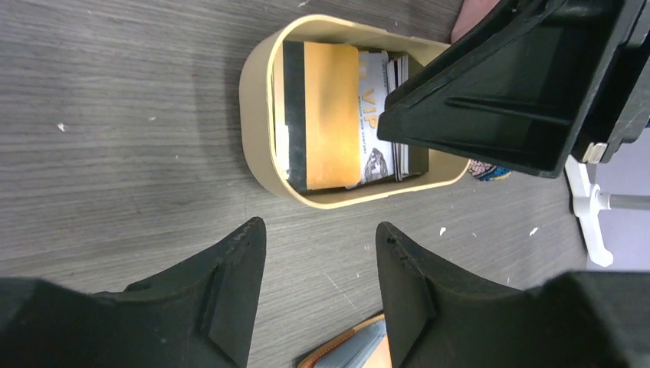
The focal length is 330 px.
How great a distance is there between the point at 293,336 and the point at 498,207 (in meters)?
0.300

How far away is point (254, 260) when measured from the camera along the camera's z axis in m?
0.125

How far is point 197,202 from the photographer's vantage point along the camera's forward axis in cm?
18.2

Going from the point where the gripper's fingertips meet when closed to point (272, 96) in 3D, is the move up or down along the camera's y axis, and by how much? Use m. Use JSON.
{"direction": "up", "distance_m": 0.062}

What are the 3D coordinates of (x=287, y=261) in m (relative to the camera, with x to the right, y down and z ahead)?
(-0.025, 0.051, 0.222)

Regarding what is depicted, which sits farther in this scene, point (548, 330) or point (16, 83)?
point (16, 83)

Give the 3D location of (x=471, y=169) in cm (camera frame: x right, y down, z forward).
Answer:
(15.4, -1.8, 34.5)

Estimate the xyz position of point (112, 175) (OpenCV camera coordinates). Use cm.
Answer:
(-10.1, -0.5, 15.7)

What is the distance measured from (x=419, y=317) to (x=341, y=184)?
13.6cm

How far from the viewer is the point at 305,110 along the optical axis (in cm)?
19.2

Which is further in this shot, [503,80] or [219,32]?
[219,32]

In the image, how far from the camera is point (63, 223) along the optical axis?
14.7cm

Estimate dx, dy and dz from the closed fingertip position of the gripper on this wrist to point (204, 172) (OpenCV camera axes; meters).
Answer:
(-0.064, -0.026, 0.034)

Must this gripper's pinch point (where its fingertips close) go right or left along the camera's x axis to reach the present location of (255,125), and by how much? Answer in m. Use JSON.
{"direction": "left", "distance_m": 0.032}

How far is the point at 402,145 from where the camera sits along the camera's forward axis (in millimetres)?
238

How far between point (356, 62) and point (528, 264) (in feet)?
1.407

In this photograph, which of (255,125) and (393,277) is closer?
(393,277)

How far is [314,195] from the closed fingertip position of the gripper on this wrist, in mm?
57

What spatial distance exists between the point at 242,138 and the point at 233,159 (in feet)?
0.057

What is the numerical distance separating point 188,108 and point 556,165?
0.577 feet

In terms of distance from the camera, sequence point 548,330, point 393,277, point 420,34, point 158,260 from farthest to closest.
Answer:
point 420,34 > point 158,260 > point 393,277 > point 548,330

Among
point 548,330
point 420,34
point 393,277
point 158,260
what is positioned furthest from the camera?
point 420,34

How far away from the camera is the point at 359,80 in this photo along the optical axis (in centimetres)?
21.7

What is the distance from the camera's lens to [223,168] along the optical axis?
0.621 feet

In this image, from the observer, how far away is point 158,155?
16.8 centimetres

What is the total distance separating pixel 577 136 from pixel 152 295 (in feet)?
0.549

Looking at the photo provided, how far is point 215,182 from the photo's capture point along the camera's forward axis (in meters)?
0.188
